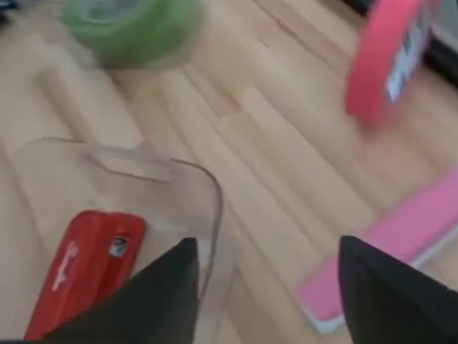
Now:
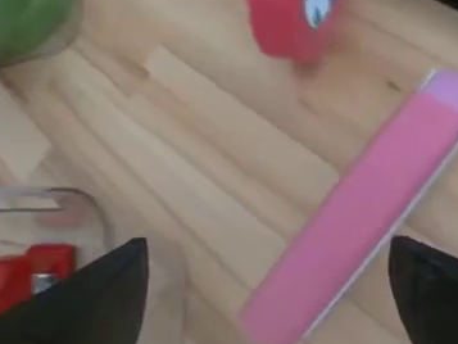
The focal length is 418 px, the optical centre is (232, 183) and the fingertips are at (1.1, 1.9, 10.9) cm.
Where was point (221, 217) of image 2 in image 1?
[273, 226]
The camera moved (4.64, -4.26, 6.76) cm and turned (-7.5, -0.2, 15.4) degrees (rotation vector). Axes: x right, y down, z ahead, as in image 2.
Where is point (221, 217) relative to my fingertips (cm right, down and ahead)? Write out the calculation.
Match in image 1: (273, 226)
Lens distortion: small
Corrected for the turn = (273, 226) rotated by (7.5, 0.2, -15.4) degrees = (277, 159)
Disparity in y = 159 - 217 = -58 px
Pixels from centre = 159 - 183 = -24 px
Depth = (focal length * move down - pixels from centre * move ahead) / disparity = (418 * (-4.26) - (-24) * 6.76) / (-58) = (-1780.68 - (-162.24)) / (-58) = -1618.44 / (-58) = 27.9 cm
Right of the camera = (x - centre x) * depth / focal length = (221 - 232) * 27.9 / 418 = -0.7 cm
Down from the camera = (y - centre y) * depth / focal length = (217 - 183) * 27.9 / 418 = 2.3 cm
Offset = (right, down, depth) - fingertips = (-0.7, 2.3, 27.9) - (1.1, 1.9, 10.9) = (-1.8, 0.4, 17.0) cm
Would the fingertips close on that exact spot? no
